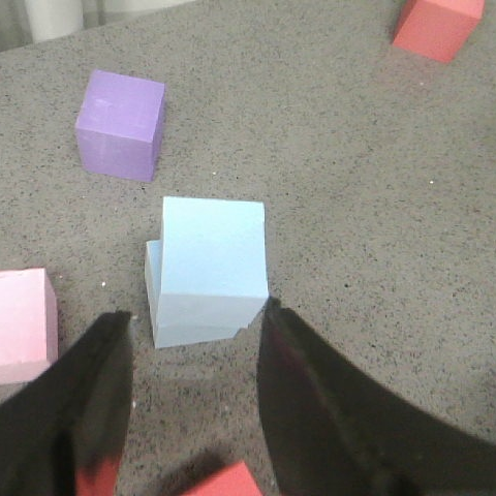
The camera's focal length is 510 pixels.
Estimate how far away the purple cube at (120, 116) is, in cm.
41.8
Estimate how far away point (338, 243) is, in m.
0.43
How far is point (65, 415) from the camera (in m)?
0.07
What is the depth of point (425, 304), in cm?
41.0
